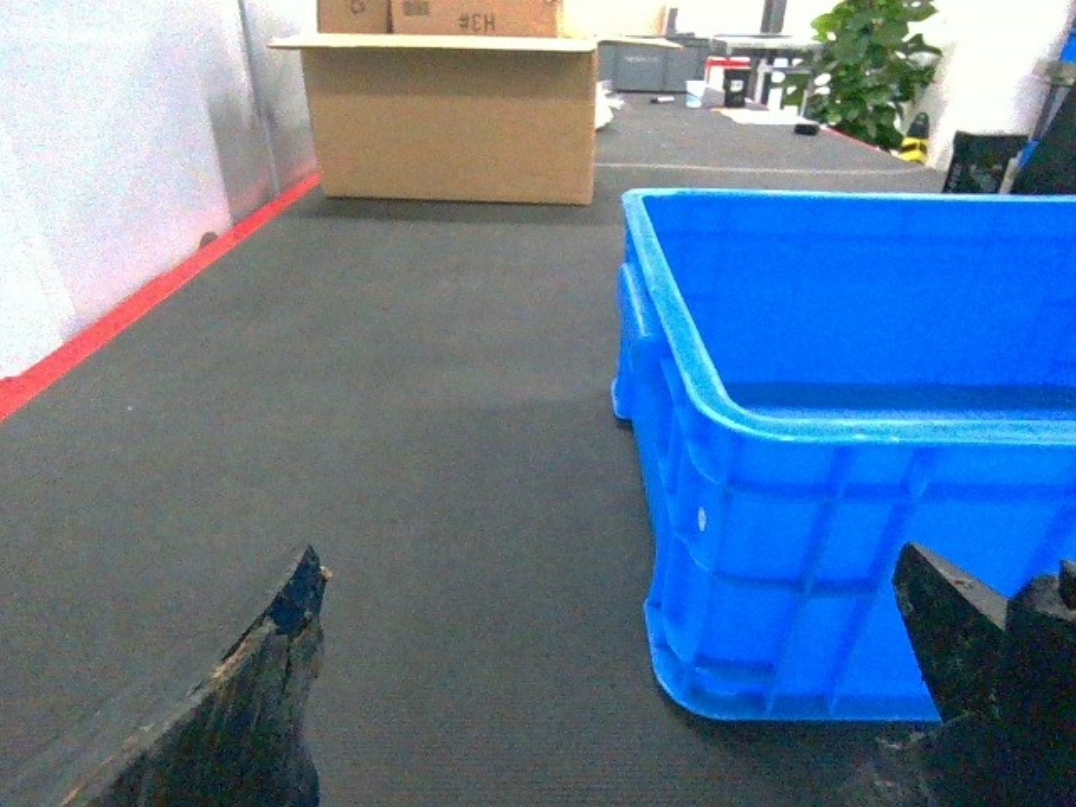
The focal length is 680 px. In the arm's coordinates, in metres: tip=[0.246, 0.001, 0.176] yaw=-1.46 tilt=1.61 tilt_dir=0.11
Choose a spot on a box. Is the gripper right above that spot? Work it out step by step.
Box: at (807, 557)
Where the gripper would land: below the image
Gap right in the image ≈ 0.088 m
Gap up in the image ≈ 0.126 m
Image right, in the arm's axes = (cos(yaw), sin(yaw)) = (cos(-1.46), sin(-1.46)) = (0.111, -0.994)
Image up, in the arm's axes = (-sin(yaw), cos(yaw)) = (0.994, 0.111)
Move = gap right * image right + gap up * image up = 0.088 * (0.111, -0.994) + 0.126 * (0.994, 0.111) = (0.135, -0.073) m
New position = tip + move = (0.246, 0.001) + (0.135, -0.073) = (0.381, -0.072) m
Distance to move = sqrt(0.135^2 + (-0.073)^2) = 0.153 m
Lined up (within 0.02 m)? 0.153 >= 0.02, so no
